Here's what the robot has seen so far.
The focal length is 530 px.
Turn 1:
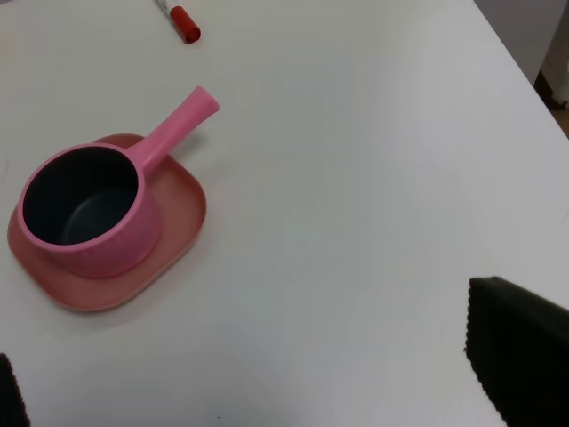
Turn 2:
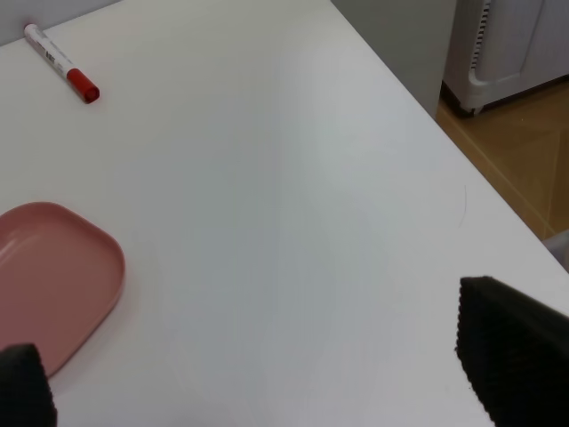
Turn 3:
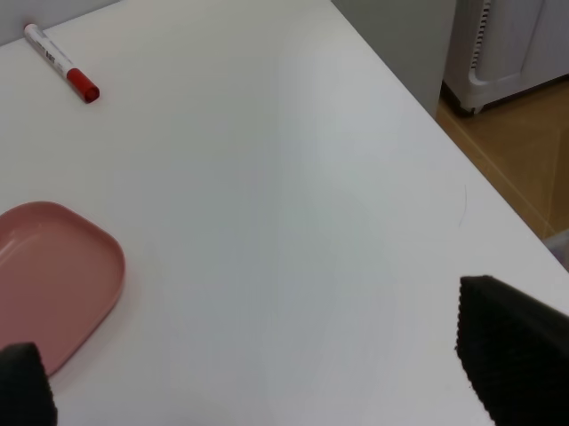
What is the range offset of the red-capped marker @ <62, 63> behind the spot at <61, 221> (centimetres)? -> 10.4 centimeters behind.
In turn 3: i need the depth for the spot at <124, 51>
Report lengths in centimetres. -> Close to 56.0 centimeters.
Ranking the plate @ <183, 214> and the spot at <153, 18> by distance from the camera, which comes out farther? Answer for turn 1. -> The spot at <153, 18> sits farther back.
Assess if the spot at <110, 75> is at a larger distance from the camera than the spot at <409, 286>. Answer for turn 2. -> yes
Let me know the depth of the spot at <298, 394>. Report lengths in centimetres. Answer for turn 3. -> The camera is 35.0 centimeters from the spot at <298, 394>.
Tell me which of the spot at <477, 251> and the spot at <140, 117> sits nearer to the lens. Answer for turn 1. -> The nearer one is the spot at <477, 251>.
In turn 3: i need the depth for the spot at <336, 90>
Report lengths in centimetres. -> Estimated at 51.6 centimeters.
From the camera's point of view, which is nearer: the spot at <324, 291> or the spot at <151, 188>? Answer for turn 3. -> The spot at <324, 291> is nearer.
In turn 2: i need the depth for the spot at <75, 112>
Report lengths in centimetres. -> That's 51.0 centimeters.
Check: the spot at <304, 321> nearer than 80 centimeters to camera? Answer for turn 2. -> yes
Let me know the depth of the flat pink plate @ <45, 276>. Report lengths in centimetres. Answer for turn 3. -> About 40.9 centimeters.
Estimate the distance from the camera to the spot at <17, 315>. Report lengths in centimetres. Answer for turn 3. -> Estimated at 39.1 centimeters.
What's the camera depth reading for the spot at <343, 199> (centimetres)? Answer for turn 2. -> 44.3 centimeters from the camera.
